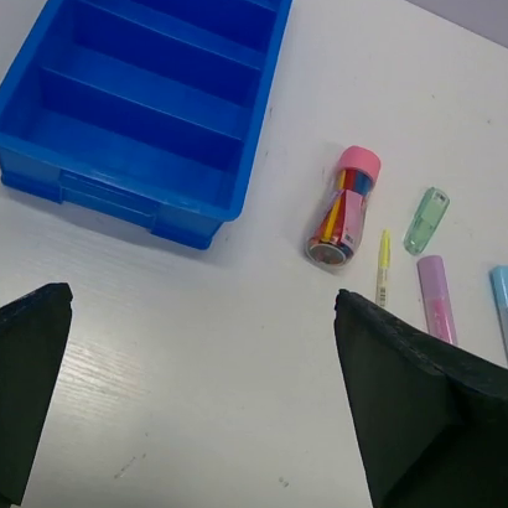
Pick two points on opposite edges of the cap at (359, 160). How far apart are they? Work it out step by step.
True size ≈ 4.0 cm
Endpoints: (342, 154), (379, 169)
Size in pixels = √((379 - 342)² + (169 - 154)²) = 40 px
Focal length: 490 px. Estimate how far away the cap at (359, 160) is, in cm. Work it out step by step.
Depth = focal length × true size / size in pixels = 490 × 4.0 / 40 = 49.0 cm
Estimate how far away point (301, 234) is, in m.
0.475
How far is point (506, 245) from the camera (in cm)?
54.1
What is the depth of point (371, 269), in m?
0.482
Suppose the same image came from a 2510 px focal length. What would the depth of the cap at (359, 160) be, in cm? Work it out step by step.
Depth = focal length × true size / size in pixels = 2510 × 4.0 / 40 = 251.0 cm
